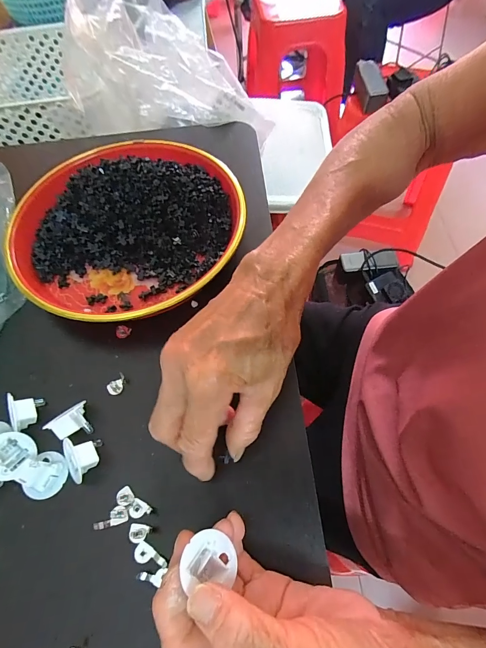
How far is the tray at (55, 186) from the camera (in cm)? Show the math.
Edges: (7, 228), (245, 228)
True span ≈ 22.8 cm
Span in pixels = 245 - 7 = 238 px
Focal length ≈ 330 px
Distance from the camera = focal length * true span / span in pixels = 330 * 22.8 / 238 = 31.6 cm
